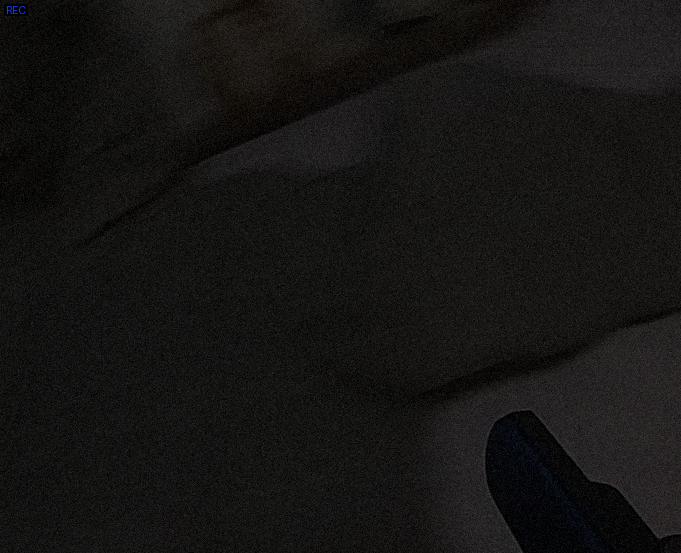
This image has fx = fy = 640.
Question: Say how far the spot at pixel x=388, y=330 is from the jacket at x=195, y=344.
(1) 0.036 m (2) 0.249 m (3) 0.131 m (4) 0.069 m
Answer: 3

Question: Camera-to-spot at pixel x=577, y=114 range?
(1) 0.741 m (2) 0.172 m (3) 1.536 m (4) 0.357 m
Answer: 4

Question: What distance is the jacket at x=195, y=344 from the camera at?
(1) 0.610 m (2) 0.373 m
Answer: 2

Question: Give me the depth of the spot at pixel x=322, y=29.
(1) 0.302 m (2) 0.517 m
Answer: 2

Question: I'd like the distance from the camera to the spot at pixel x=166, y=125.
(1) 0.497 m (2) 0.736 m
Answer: 1

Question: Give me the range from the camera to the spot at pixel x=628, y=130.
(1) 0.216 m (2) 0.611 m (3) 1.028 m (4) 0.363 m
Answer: 4

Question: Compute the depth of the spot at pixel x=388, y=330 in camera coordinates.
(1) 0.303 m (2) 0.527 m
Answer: 1

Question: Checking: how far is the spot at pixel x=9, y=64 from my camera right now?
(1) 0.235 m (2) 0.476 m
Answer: 2

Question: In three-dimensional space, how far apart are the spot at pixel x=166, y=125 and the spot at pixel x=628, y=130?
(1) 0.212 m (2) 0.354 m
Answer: 2

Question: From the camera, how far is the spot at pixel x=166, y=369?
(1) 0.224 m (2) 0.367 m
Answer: 2

